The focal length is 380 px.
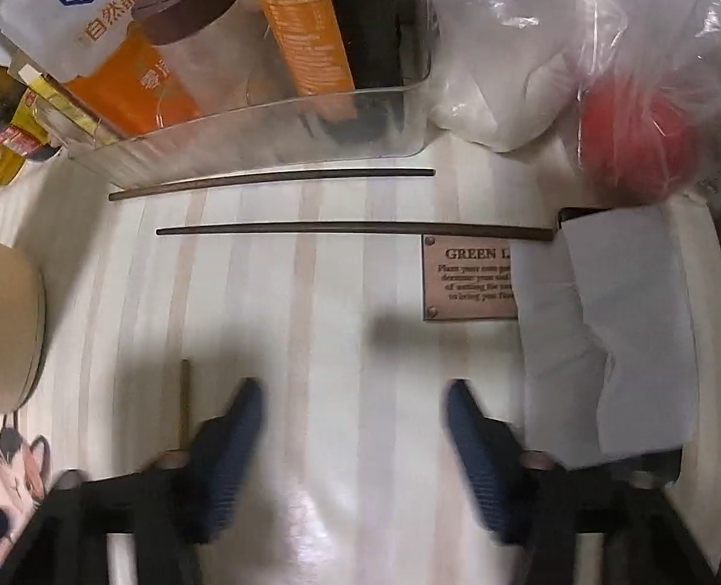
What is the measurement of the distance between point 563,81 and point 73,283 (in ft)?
1.088

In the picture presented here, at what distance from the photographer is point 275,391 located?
18.2 cm

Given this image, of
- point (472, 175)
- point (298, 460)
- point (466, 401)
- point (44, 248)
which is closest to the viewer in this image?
point (466, 401)

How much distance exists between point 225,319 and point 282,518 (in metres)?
0.110

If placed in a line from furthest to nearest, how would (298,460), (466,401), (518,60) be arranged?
1. (298,460)
2. (518,60)
3. (466,401)

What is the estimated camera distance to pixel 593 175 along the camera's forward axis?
6.77 inches

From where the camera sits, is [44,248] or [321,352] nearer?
[321,352]

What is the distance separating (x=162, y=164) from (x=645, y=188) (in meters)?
0.290

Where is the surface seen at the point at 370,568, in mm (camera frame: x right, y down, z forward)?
(5, 135, 150)

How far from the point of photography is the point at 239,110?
173 mm

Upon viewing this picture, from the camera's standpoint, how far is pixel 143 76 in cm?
17.9

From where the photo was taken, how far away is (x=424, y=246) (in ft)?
0.615

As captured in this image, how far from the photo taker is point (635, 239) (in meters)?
0.152

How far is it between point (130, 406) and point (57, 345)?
9.7 cm

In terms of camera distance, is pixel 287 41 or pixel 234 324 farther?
pixel 234 324

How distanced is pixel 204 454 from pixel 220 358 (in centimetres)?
12.2

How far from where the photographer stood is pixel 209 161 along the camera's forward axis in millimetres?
216

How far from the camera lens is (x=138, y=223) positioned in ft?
0.750

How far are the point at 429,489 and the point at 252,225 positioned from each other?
6.62 inches

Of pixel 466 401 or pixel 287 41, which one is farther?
pixel 287 41

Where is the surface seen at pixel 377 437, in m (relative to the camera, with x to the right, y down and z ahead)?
(0.008, 0.067, 0.168)

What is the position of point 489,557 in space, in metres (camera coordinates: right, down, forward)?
(0.062, 0.127, 0.142)

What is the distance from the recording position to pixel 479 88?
14.8 cm
